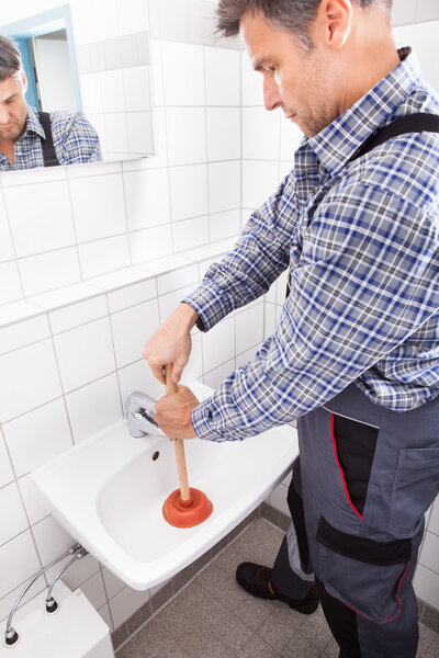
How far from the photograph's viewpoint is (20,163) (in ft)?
3.08

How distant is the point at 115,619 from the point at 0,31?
162cm

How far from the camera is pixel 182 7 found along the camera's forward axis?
1166 millimetres

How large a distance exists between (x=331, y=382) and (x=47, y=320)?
2.12ft

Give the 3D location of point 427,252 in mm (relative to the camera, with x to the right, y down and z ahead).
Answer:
(280, -103, 603)

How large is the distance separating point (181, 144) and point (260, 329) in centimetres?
71

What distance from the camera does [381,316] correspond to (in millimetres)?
637

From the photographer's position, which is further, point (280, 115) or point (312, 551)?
point (280, 115)

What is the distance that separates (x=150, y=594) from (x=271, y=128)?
161 centimetres

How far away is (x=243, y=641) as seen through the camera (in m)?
1.50

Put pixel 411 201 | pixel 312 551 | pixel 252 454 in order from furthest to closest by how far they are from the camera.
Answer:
pixel 252 454
pixel 312 551
pixel 411 201

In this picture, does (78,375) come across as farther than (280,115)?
No

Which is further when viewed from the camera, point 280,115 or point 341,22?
point 280,115

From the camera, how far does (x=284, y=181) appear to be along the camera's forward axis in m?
1.07

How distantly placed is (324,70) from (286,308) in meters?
0.36

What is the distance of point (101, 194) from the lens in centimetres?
111

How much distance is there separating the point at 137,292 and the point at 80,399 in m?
0.31

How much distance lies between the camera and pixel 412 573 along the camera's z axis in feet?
3.20

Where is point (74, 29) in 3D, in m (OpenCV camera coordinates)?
(-0.31, -0.64, 0.96)

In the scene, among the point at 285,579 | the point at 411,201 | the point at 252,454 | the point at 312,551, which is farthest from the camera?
the point at 285,579

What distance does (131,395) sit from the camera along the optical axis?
1.19m

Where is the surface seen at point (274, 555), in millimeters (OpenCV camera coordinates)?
(221, 904, 1785)

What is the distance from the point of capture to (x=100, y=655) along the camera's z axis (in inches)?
42.9
